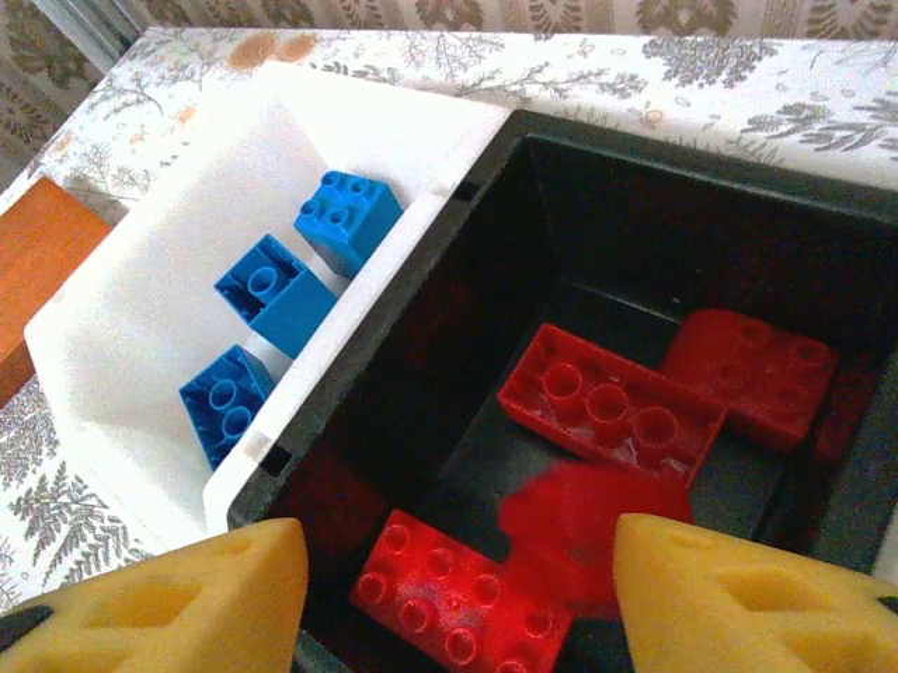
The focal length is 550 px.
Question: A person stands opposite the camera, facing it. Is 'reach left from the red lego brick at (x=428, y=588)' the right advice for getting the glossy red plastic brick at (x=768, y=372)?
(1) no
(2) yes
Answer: 2

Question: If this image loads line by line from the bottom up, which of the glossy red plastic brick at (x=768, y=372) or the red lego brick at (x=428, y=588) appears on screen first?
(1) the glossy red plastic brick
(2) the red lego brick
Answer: 2

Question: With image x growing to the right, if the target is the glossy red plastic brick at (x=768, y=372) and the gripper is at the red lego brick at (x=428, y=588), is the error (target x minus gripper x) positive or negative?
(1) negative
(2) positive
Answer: 2

